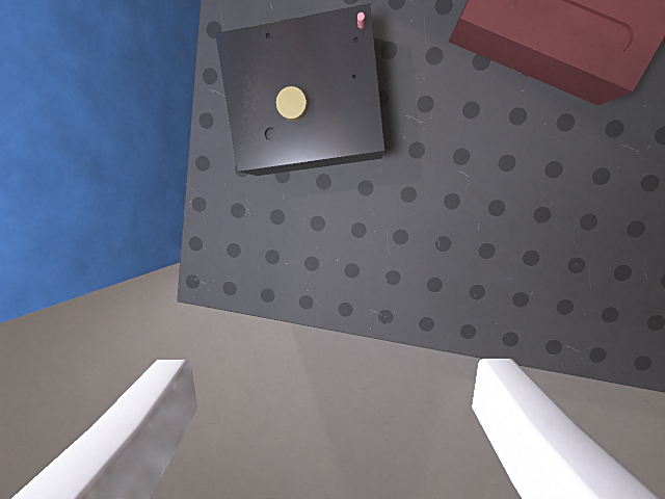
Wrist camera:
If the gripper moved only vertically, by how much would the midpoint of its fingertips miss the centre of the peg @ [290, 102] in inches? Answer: approximately 6.3 inches
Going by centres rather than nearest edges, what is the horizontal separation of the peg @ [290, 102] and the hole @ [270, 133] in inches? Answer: approximately 1.5 inches
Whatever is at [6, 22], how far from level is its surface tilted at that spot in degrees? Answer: approximately 90°
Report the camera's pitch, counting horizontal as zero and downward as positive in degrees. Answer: approximately 80°
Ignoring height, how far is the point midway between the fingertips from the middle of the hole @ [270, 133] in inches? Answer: approximately 6.0 inches
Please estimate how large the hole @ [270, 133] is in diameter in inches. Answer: approximately 0.6 inches
